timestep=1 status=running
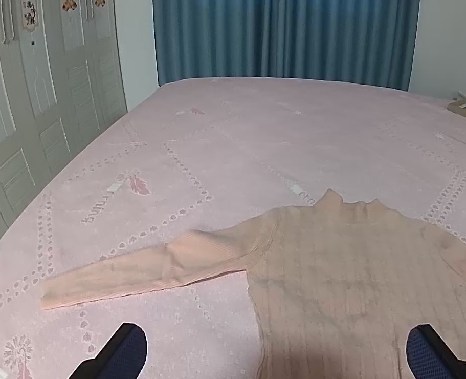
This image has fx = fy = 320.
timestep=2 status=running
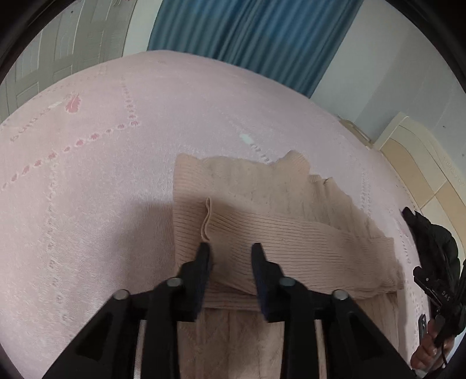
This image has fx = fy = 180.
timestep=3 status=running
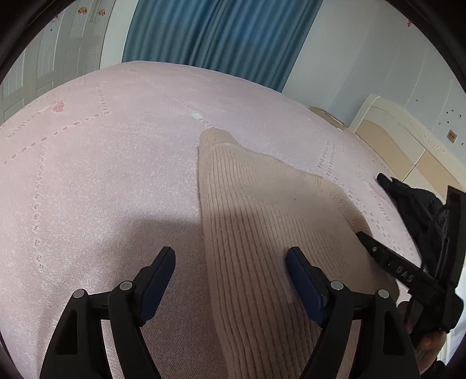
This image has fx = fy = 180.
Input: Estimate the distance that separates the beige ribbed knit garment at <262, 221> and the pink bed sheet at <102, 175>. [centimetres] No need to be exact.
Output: Roughly 18 centimeters
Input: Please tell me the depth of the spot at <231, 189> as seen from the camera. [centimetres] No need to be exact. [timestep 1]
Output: Roughly 72 centimeters
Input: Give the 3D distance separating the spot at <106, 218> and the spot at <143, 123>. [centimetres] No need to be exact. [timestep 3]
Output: Roughly 21 centimeters
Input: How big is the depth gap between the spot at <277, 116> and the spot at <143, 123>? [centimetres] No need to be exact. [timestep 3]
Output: Roughly 30 centimeters
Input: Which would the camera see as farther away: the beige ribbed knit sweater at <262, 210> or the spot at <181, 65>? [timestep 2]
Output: The spot at <181, 65>
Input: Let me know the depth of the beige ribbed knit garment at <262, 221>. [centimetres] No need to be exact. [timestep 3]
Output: Roughly 13 centimeters
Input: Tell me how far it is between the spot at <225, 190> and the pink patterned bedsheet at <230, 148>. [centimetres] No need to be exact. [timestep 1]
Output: Roughly 22 centimeters
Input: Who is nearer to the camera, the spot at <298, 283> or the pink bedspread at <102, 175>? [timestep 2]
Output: The spot at <298, 283>
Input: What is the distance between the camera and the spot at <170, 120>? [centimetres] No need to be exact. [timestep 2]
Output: Roughly 27 centimeters
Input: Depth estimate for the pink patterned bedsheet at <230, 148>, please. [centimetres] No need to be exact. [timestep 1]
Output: Roughly 90 centimeters
